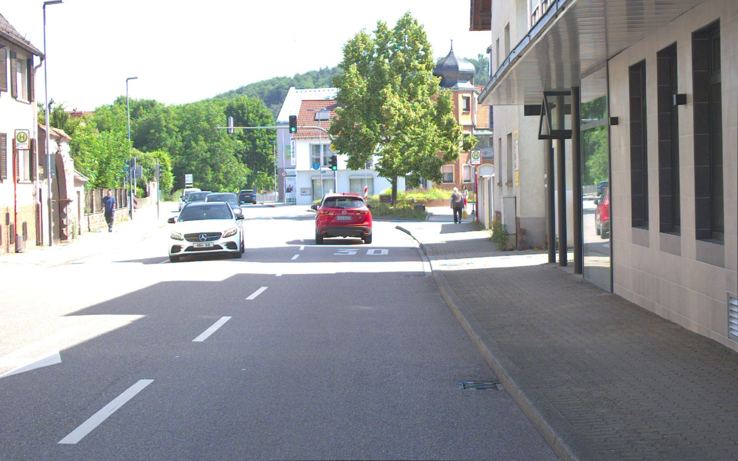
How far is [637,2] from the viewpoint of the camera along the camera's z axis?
38.2 ft

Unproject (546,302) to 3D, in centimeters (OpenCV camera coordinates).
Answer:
(240, 101, 1756)

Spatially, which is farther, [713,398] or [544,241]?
[544,241]

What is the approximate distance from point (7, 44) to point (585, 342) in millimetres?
29904

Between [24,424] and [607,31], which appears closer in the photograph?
[24,424]

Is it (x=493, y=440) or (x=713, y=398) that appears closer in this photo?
(x=493, y=440)

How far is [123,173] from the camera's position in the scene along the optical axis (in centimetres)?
6984

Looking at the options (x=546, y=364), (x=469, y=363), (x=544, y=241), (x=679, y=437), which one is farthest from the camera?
(x=544, y=241)

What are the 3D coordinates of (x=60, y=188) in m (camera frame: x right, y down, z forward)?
(-10.88, -1.32, 46.75)

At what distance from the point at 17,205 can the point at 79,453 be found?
32346mm

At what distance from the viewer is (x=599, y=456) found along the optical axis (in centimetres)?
746

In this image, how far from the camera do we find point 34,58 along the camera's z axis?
41.9m

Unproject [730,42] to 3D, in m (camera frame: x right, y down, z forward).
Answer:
(3.44, -1.72, 12.45)

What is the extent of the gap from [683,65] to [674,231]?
190cm

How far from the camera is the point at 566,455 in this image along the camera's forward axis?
7.84 m

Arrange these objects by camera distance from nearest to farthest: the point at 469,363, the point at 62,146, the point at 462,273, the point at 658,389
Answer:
the point at 658,389
the point at 469,363
the point at 462,273
the point at 62,146

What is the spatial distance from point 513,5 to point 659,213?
22.9 m

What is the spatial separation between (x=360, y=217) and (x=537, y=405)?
1274 inches

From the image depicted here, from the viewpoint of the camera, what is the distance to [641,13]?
12603 millimetres

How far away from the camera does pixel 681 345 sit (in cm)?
1207

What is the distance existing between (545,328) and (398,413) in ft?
17.5

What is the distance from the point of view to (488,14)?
41716 mm

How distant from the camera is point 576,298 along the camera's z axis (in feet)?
57.8
